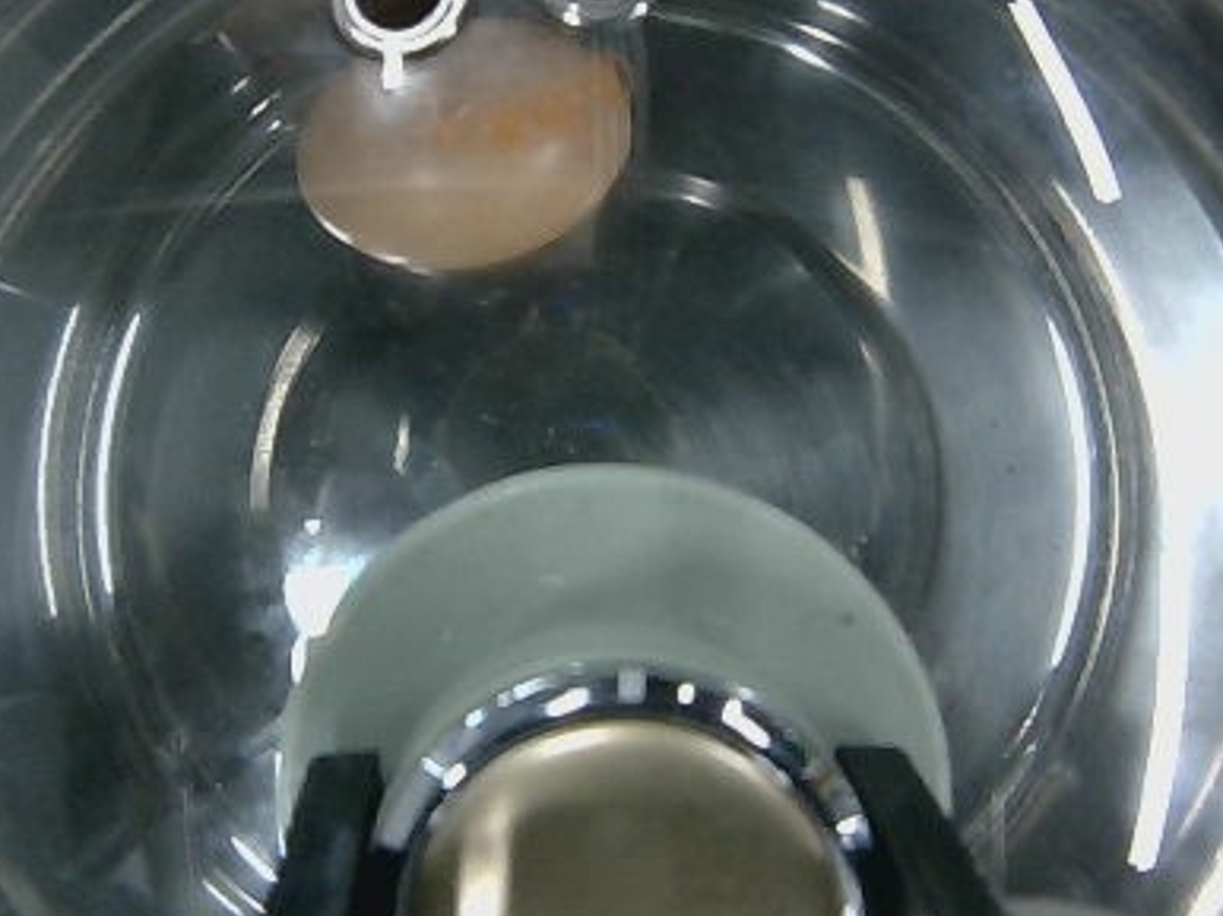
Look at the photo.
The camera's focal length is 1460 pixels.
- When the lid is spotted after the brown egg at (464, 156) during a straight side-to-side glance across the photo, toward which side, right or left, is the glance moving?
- Right.
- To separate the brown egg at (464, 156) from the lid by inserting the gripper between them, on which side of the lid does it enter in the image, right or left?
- Left.
